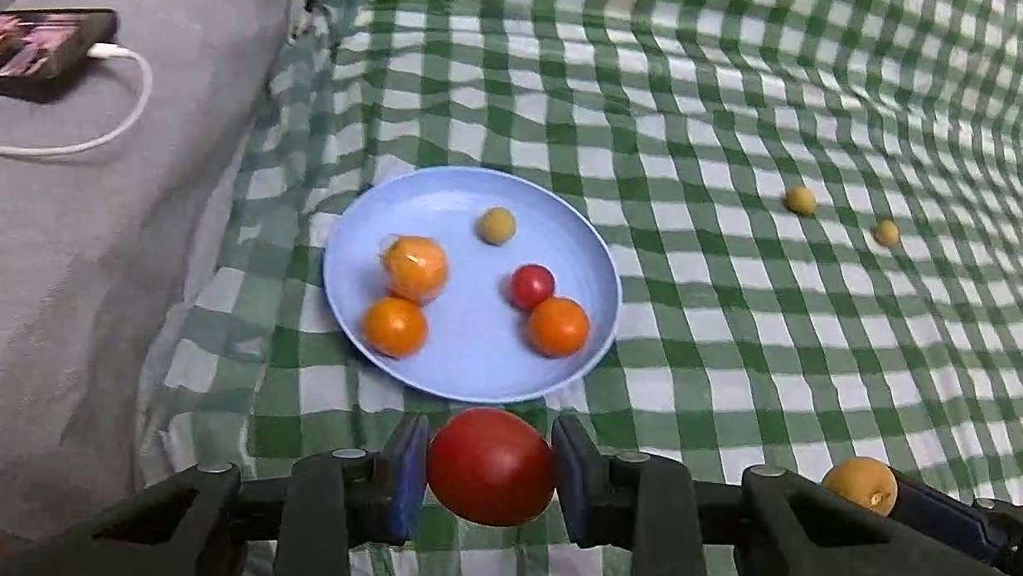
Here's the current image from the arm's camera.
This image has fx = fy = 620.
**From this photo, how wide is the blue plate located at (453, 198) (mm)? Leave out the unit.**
193

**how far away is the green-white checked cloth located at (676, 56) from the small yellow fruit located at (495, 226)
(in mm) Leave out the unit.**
357

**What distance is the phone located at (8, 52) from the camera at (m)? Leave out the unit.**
0.245

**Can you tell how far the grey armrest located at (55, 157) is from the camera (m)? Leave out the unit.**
0.238

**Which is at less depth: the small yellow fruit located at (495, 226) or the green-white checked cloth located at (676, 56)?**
small yellow fruit

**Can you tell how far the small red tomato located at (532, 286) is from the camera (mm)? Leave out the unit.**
395

